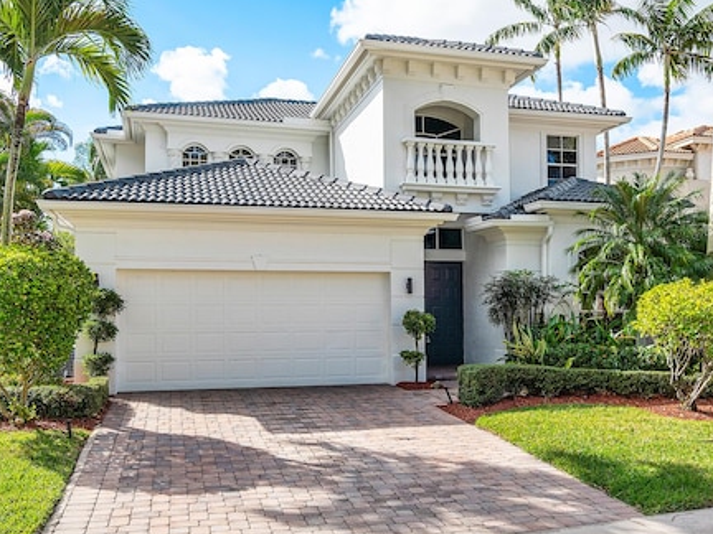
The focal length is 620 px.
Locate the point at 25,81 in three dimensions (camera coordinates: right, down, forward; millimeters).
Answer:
(-5421, -3043, 9945)

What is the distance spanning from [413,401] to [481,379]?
1380 mm

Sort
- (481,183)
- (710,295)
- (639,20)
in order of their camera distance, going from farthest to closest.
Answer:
(639,20)
(481,183)
(710,295)

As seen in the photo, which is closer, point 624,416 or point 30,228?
point 624,416

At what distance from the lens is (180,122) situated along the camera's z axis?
16027 mm

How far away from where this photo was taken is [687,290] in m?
9.44

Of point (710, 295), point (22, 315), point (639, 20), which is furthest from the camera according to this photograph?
point (639, 20)

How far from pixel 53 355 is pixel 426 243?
9.63 m

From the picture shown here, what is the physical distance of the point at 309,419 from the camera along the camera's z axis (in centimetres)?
931

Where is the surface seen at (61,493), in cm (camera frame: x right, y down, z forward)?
(-279, 214, 589)

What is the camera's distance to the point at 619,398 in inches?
416

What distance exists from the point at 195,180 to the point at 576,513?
9614 mm

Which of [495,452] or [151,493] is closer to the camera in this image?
[151,493]

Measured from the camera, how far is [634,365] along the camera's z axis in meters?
11.1

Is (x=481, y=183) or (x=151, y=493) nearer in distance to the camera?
(x=151, y=493)

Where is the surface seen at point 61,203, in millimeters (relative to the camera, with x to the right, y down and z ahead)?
(-5054, -1093, 10501)

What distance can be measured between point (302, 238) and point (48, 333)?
5.34 m

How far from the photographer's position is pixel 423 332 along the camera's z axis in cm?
1218

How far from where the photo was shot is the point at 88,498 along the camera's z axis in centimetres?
583

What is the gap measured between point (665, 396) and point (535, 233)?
4.70 metres

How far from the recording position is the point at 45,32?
9.79 metres

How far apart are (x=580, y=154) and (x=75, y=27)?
43.2 feet

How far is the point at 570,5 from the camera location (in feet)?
67.9
